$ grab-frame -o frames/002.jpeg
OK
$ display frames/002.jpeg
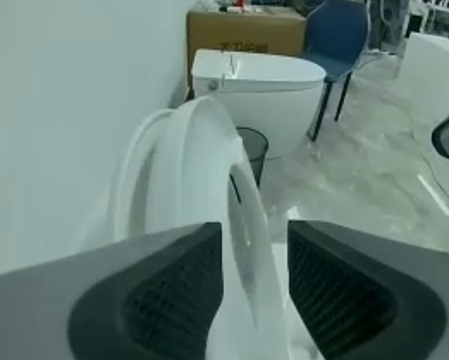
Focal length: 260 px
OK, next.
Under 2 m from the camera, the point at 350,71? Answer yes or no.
Yes
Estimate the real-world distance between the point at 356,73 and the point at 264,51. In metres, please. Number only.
1.39
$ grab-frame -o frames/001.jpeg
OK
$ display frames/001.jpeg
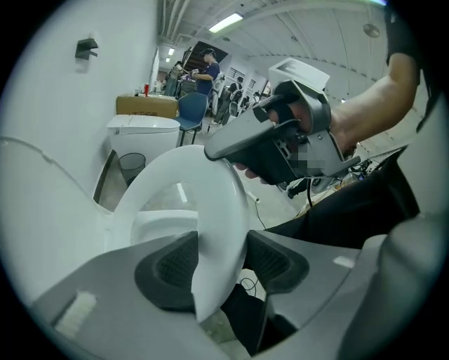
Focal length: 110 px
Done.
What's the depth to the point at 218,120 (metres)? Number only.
3.33
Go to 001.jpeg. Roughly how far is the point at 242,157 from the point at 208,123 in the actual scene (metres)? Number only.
3.27
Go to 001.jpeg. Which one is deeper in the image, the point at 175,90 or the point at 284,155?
point at 175,90
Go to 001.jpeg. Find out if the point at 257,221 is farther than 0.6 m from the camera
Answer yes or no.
Yes
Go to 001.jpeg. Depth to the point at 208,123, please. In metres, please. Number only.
2.93
